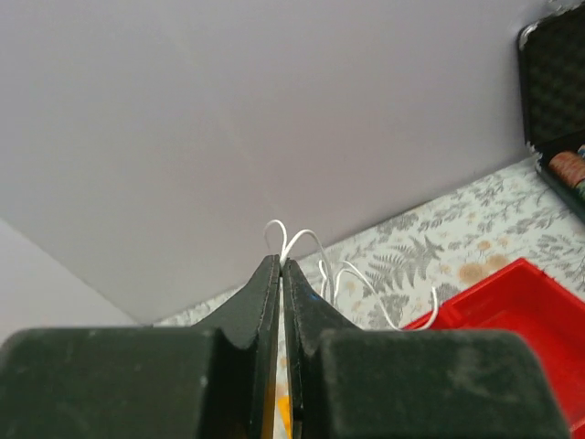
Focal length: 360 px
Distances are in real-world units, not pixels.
pixel [51, 238] to pixel [518, 38] dist: 0.800 m
pixel [51, 238] camera depth: 0.595 m
pixel [62, 137] z-depth: 0.501 m
distance camera to pixel [505, 241]: 0.558 m
estimated depth of pixel [175, 233]: 0.636 m
pixel [256, 101] camera depth: 0.521 m
distance from camera to pixel [518, 38]: 0.526 m
